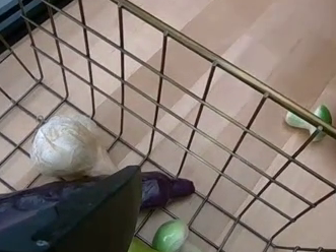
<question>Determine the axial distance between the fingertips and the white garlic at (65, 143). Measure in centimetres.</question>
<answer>10.3 centimetres</answer>
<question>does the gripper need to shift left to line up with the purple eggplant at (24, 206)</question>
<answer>yes</answer>
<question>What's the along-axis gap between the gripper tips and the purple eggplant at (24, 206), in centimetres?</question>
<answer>7.5 centimetres</answer>
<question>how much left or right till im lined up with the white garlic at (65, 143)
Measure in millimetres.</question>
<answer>106 millimetres to the left</answer>
